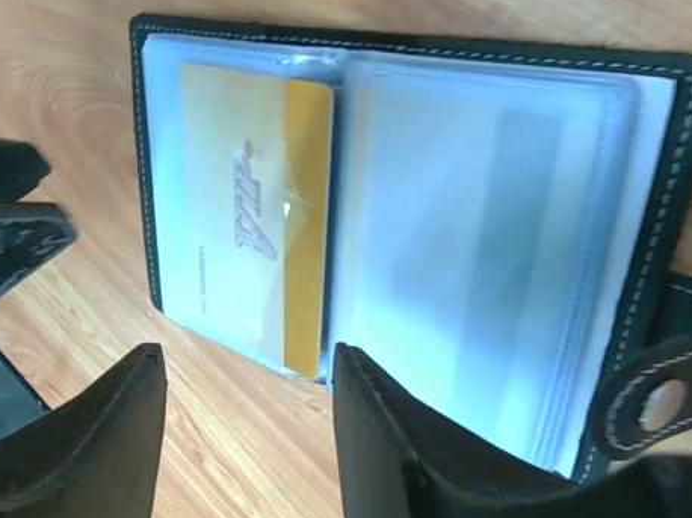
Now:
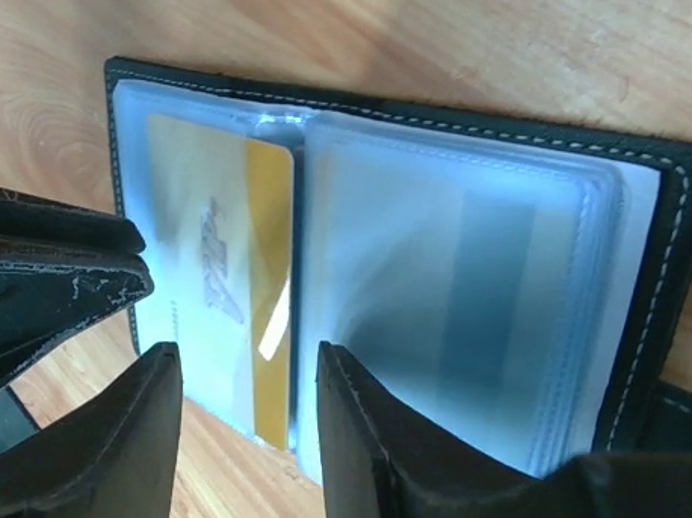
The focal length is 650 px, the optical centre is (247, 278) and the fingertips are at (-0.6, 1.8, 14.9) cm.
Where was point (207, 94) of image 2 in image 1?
[242, 41]
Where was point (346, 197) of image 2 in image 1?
[384, 127]
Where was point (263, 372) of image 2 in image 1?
[295, 304]
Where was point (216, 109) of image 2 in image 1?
[252, 54]
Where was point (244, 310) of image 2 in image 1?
[277, 245]
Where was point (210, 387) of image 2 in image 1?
[238, 325]
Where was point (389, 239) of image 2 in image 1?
[424, 163]
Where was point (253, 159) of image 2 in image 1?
[290, 99]
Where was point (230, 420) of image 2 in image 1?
[257, 356]
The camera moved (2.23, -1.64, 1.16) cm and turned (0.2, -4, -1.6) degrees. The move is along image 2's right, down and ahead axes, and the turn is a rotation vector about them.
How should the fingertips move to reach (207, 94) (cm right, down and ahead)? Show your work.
Same point in image 1: (242, 41)
Lens distortion: small
Corrected for the turn = (242, 41) rotated by (-0.2, 4, 1.6) degrees = (294, 44)
Disparity in x = 294 - 207 = 87 px
Pixels from centre = 294 - 247 = 47 px
Depth = (focal length × move right - pixels from centre × move ahead) / disparity = (650 × 2.23 - 47 × 1.16) / 87 = (1449.5 - 54.52) / 87 = 1394.98 / 87 = 16.0 cm
Right of the camera = (x - centre x) × depth / focal length = (207 - 247) × 16.0 / 650 = -1.0 cm
Down from the camera = (y - centre y) × depth / focal length = (94 - 278) × 16.0 / 650 = -4.5 cm
From the fingertips = (right, down, depth) - fingertips = (-1.0, -4.5, 16.0) - (-0.6, 1.8, 14.9) = (-0.4, -6.3, 1.1) cm
Between the fingers? no
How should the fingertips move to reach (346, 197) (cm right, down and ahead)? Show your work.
Same point in image 1: (384, 127)
Lens distortion: small
Corrected for the turn = (384, 127) rotated by (-0.2, 4, 1.6) degrees = (436, 131)
Disparity in x = 436 - 346 = 90 px
Pixels from centre = 436 - 247 = 189 px
Depth = (focal length × move right - pixels from centre × move ahead) / disparity = (650 × 2.23 - 189 × 1.16) / 90 = (1449.5 - 219.24) / 90 = 1230.26 / 90 = 13.7 cm
Right of the camera = (x - centre x) × depth / focal length = (346 - 247) × 13.7 / 650 = 2.1 cm
Down from the camera = (y - centre y) × depth / focal length = (197 - 278) × 13.7 / 650 = -1.7 cm
From the fingertips = (right, down, depth) - fingertips = (2.1, -1.7, 13.7) - (-0.6, 1.8, 14.9) = (2.7, -3.5, -1.2) cm
Between the fingers? no
